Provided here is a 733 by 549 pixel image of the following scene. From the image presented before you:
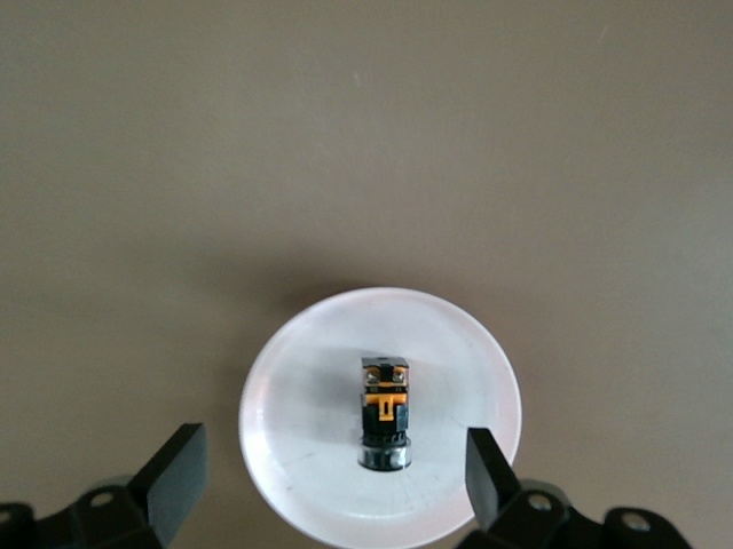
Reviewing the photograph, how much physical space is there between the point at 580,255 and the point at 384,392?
0.163m

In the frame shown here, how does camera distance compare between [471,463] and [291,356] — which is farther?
[291,356]

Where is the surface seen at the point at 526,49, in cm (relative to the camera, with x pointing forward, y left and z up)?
(28.1, -10.0, 14.5)

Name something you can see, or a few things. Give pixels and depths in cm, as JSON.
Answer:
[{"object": "switch", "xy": [385, 412], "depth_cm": 27.0}, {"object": "plate", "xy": [298, 459], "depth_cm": 30.8}]

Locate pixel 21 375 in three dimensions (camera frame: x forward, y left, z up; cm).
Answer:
(29.3, 23.3, -6.7)

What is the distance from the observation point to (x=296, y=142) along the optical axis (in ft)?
0.924

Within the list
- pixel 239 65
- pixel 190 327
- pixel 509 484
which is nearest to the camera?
pixel 509 484

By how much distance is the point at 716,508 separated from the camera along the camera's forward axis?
0.335 m

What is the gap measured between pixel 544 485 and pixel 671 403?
111mm

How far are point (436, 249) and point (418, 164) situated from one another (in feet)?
0.189

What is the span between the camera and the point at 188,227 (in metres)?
0.286

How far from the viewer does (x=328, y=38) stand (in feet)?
0.898

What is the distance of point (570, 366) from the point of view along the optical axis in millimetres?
313

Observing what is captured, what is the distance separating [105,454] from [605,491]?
36.2 cm

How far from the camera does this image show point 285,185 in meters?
0.285

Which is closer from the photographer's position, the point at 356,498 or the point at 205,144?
the point at 205,144

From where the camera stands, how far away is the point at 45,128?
27.2 centimetres

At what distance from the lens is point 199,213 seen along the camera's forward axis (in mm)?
285
